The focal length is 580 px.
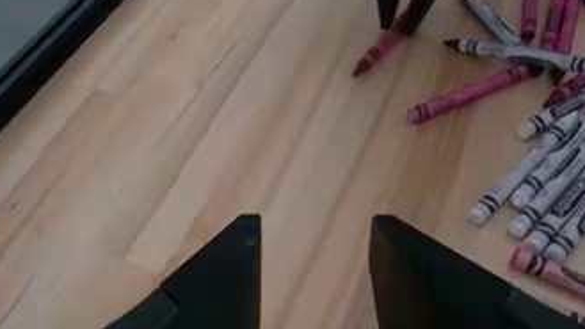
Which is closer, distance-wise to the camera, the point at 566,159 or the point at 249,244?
the point at 249,244

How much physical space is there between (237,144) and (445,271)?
25.7 cm

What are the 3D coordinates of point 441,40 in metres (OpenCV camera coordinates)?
(0.095, -0.080, 0.371)

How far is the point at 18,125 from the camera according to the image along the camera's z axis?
0.359 meters

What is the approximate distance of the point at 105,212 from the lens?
12.15 inches

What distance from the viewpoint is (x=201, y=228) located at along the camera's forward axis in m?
0.296

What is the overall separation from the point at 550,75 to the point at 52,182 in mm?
297

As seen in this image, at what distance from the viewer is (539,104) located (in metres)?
0.328

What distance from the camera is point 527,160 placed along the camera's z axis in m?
0.296

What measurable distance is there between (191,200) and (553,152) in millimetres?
189

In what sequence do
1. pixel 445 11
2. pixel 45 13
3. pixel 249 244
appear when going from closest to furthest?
pixel 249 244, pixel 445 11, pixel 45 13

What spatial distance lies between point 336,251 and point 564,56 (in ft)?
0.572

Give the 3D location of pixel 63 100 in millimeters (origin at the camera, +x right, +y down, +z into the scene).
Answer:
(-151, -42, 370)

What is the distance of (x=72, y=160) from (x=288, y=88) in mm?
138

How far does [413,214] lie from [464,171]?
1.53 inches

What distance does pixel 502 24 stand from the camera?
364mm

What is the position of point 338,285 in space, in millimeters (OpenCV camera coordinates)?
(21, 56, 269)

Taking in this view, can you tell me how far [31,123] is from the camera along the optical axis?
35.9 centimetres

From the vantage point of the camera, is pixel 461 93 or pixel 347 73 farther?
pixel 347 73

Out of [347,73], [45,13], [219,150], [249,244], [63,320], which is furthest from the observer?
[45,13]

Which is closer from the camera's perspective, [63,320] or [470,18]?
[63,320]

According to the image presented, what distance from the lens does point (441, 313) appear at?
7.6cm

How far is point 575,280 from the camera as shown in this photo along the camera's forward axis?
0.256 meters
